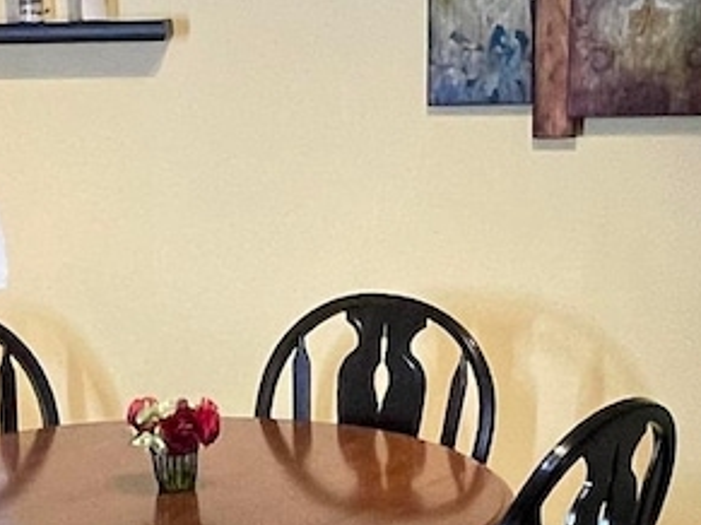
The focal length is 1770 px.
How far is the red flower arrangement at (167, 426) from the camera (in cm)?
261.9
